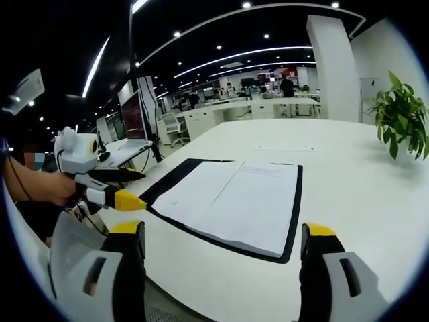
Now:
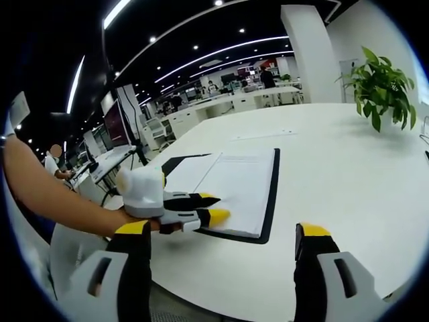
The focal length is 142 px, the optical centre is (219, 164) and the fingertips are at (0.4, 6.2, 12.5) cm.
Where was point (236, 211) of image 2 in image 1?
[258, 227]
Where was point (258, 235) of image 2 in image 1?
[279, 254]
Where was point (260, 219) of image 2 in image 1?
[283, 239]
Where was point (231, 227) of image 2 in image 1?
[251, 243]
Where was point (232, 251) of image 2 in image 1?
[251, 268]
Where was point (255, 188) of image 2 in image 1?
[279, 205]
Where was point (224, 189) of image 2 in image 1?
[247, 202]
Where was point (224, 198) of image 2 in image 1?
[246, 211]
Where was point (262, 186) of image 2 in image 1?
[285, 204]
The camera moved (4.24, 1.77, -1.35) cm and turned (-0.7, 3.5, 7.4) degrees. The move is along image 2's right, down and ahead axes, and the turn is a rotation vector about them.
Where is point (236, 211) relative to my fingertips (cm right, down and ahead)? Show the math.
In image 1: (258, 227)
Lens distortion: too large to triangulate
Depth ≈ 25.9 cm
Right of the camera ≈ 3.2 cm
Down from the camera ≈ 9.0 cm
Offset = (right, down, depth) - fingertips = (3.2, 9.0, 25.9) - (0.4, 6.2, 12.5) = (2.8, 2.8, 13.4) cm
Between the fingers? no
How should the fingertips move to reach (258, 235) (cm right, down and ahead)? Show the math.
In image 1: (279, 254)
Lens distortion: too large to triangulate
Depth ≈ 20.4 cm
Right of the camera ≈ 6.2 cm
Down from the camera ≈ 11.4 cm
Offset = (right, down, depth) - fingertips = (6.2, 11.4, 20.4) - (0.4, 6.2, 12.5) = (5.8, 5.2, 7.9) cm
Between the fingers? no
